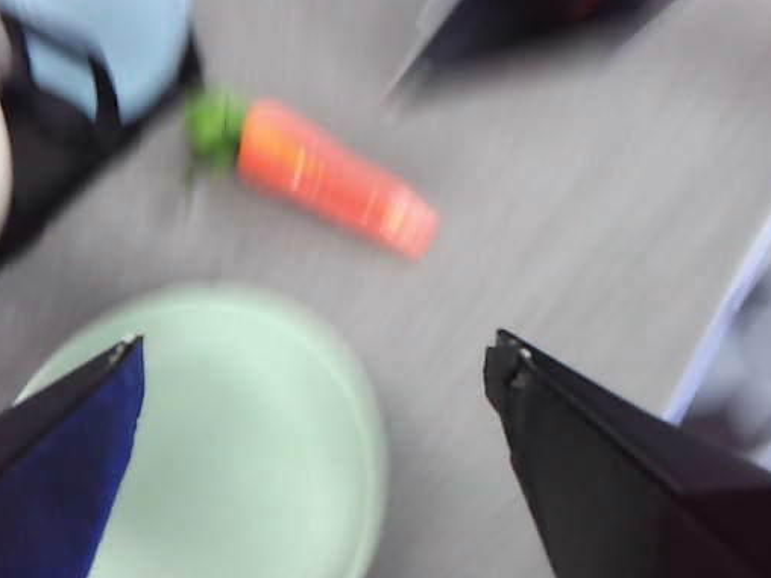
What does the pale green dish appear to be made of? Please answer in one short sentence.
It appears to be made of plastic.

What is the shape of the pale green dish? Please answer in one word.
Round

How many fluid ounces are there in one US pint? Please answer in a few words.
16 US fluid ounces

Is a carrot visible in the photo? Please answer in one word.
Yes

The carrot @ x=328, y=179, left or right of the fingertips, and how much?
7 mm to the right

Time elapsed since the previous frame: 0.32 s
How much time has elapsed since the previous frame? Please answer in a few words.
0.32 seconds

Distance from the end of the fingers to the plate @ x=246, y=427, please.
261 mm

